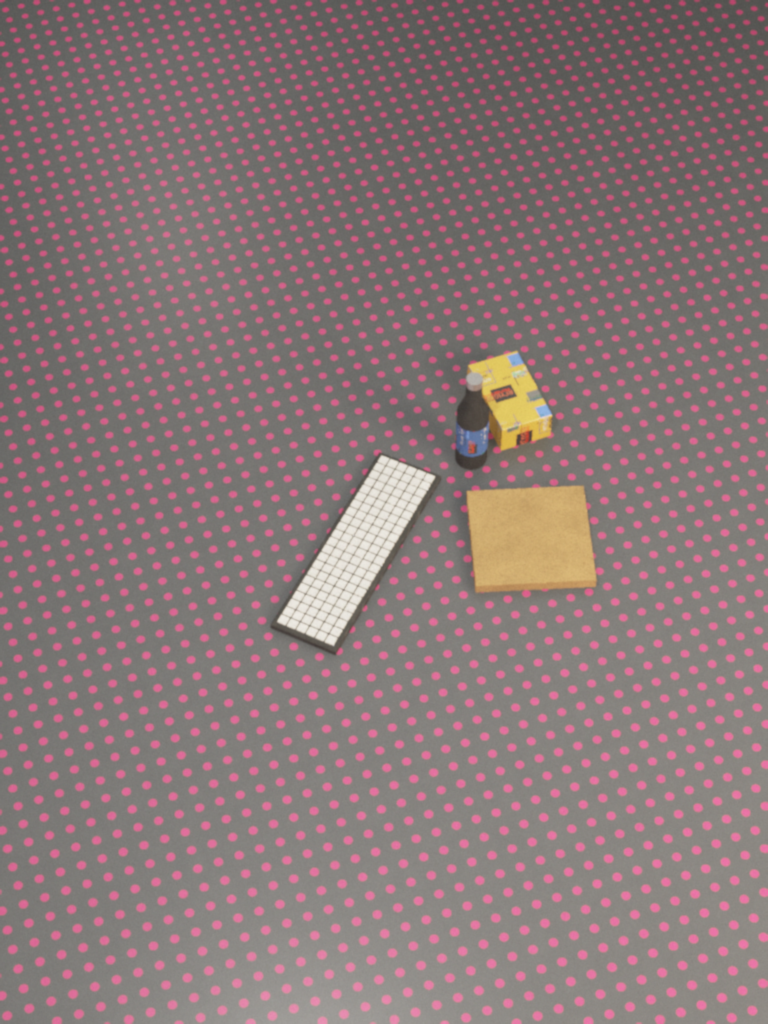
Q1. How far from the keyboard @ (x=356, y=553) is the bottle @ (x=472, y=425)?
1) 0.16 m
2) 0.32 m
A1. 2

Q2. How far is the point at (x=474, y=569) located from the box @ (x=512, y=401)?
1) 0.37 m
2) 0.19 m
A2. 1

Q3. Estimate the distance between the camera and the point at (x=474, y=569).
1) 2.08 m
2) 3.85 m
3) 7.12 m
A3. 2

